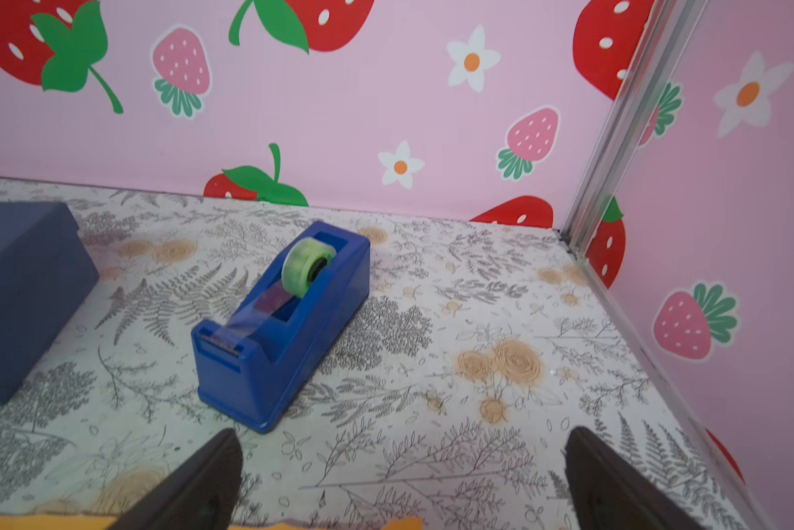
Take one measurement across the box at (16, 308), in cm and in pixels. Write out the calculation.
Physical size ≈ 13.6 cm
Edges: (16, 202), (16, 389)
Size in pixels = 389 - 202 = 187 px
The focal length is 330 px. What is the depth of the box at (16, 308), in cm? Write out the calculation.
Distance from the camera = focal length · physical size / size in pixels = 330 · 13.6 / 187 = 24.0 cm
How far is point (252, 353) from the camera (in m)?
0.195
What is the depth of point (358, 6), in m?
0.371
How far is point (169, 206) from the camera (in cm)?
42.8
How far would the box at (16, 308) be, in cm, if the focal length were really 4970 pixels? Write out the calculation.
Distance from the camera = focal length · physical size / size in pixels = 4970 · 13.6 / 187 = 361.5 cm
